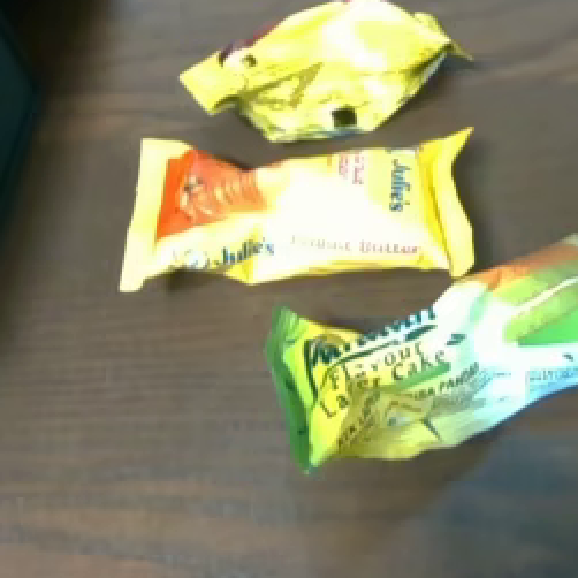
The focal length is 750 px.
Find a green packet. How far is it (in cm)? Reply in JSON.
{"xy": [540, 323], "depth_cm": 20.9}
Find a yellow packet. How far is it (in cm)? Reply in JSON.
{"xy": [344, 210], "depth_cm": 25.3}
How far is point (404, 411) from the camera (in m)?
0.207
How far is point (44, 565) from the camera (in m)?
0.214
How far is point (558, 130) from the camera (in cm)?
28.1
